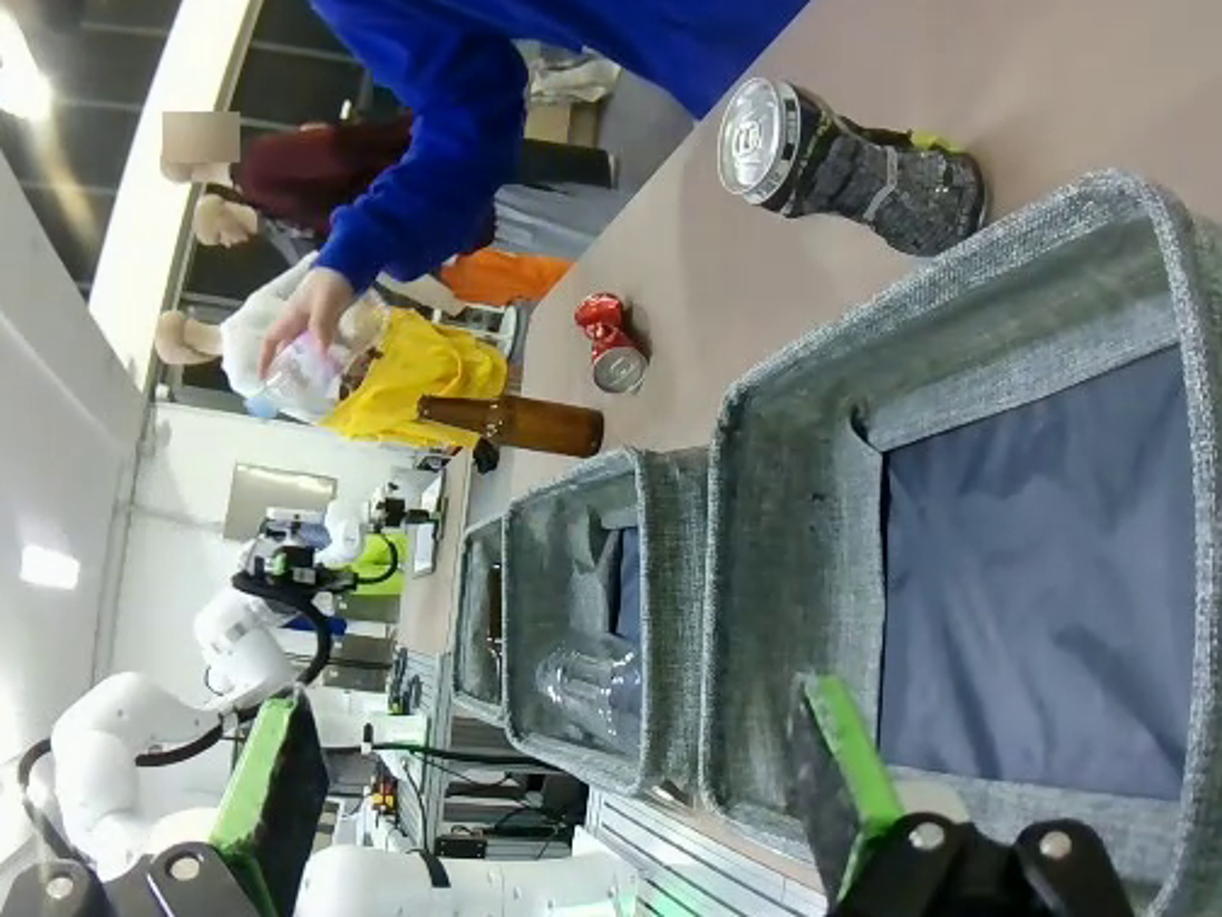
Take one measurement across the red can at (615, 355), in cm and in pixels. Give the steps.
Physical size ≈ 9.9 cm
Opposite edges: (597, 295), (626, 390)
Size in the image = sqrt((626 - 597)^2 + (390 - 295)^2) = 99 px
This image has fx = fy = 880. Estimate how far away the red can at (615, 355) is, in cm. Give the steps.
Depth = focal length * physical size / size in the image = 880 * 9.9 / 99 = 88.0 cm
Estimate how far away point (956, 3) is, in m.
0.399
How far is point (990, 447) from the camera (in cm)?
35.6
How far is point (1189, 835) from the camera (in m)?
0.162
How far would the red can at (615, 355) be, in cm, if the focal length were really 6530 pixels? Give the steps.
Depth = focal length * physical size / size in the image = 6530 * 9.9 / 99 = 653.0 cm
